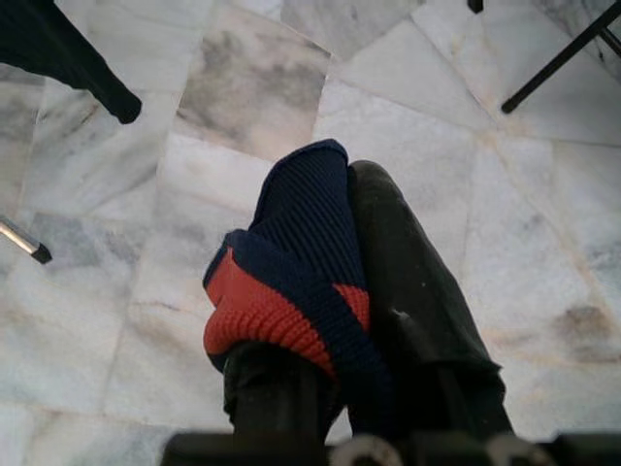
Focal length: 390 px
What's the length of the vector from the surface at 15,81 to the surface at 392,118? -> 90.7 centimeters.
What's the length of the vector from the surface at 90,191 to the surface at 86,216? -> 5.7 centimeters.
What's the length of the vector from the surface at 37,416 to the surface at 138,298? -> 26.4 centimeters.
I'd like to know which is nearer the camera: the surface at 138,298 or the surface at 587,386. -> The surface at 587,386.
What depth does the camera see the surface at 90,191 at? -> 83.3 centimeters.
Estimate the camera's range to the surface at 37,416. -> 70.3 centimeters.
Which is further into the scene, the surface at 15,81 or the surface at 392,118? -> The surface at 15,81.
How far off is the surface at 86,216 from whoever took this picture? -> 81.6 centimeters.
